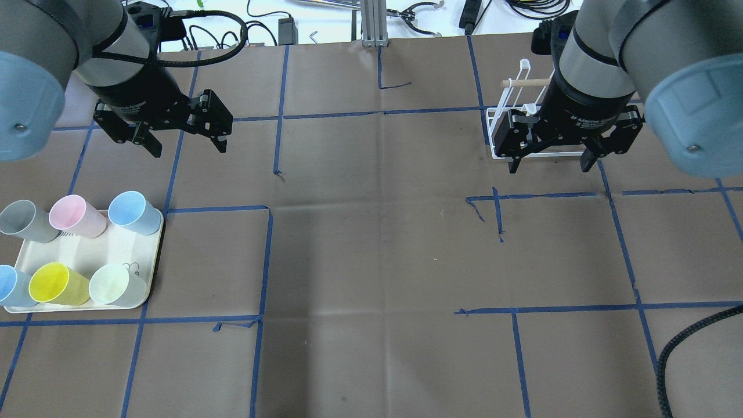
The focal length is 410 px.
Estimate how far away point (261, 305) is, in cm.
80.3
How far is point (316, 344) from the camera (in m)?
0.771
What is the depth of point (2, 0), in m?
0.267
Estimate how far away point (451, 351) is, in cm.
75.0
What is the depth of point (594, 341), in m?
0.745
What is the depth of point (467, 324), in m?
0.771
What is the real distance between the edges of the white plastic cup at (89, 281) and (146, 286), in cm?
9.5
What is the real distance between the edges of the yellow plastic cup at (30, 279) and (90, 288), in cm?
11.0
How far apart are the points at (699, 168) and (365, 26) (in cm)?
91.7
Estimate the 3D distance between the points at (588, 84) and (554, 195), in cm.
55.4
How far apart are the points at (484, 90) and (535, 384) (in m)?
0.662
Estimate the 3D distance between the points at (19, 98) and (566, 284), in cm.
83.6
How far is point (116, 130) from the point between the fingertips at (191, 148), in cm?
9.2
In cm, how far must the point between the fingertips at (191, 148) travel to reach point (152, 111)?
13.0
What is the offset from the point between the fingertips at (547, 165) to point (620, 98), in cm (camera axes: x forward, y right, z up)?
-15.5, 0.3, 4.6
